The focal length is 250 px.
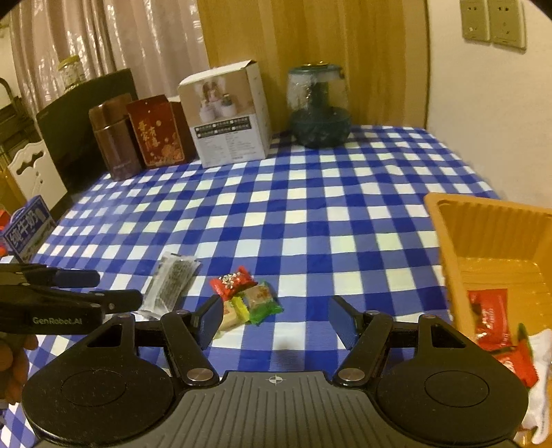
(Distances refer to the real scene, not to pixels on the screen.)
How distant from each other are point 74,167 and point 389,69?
108.8 cm

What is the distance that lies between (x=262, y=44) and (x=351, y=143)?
289 mm

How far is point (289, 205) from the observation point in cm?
35.5

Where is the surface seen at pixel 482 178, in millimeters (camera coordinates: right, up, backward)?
(372, 107, -342)

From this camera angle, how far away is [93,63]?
3.233 ft

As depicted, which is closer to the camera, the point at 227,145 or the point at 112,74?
the point at 227,145

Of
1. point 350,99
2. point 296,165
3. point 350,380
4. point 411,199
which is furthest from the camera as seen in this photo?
point 350,99

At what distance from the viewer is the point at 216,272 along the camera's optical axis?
0.279 meters

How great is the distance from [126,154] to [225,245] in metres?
0.392

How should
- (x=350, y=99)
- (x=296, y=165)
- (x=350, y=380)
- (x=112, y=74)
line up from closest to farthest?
(x=350, y=380) < (x=296, y=165) < (x=350, y=99) < (x=112, y=74)

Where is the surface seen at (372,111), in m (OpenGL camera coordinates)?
(0.229, 0.299, -0.525)

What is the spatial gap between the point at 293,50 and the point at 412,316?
0.534 m

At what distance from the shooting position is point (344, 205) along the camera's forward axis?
33.6 centimetres

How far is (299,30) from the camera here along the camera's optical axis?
0.409 metres

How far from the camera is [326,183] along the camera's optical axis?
384 millimetres

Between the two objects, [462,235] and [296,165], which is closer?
[462,235]

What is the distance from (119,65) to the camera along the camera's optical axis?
1.060 meters

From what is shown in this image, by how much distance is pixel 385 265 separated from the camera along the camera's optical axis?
0.252m

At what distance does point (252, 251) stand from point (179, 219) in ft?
0.483

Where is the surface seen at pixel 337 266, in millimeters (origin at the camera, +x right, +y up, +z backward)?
(65, -29, -261)

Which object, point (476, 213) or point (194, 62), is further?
point (194, 62)

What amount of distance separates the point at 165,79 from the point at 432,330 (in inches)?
62.60

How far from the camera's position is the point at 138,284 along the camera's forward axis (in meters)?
0.282
